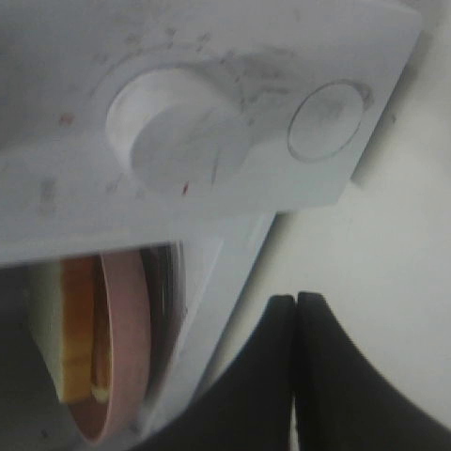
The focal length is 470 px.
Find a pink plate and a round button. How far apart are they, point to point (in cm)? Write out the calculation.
Pink plate: at (135, 301), depth ≈ 29.5 cm
Round button: at (325, 122), depth ≈ 17.8 cm
Difference across the image ≈ 14.3 cm
Depth difference = 29.5 - 17.8 = 11.7 cm
Total distance = √(difference across the image² + depth difference²) = √(14.3² + 11.7²) = 18.5 cm
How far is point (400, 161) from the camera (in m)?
0.21
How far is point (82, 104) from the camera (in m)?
0.12
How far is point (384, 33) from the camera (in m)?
0.17
